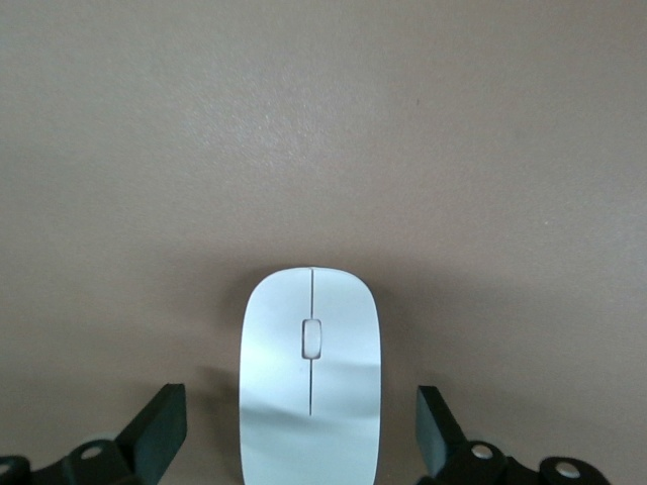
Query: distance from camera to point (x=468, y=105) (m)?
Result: 0.167 meters.
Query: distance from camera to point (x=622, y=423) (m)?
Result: 0.187 meters.
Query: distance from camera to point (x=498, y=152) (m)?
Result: 0.170 meters.
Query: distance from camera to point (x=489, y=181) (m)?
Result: 0.171 meters.
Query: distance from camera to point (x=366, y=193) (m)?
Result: 0.170 meters.
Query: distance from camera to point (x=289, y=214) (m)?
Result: 0.170 meters.
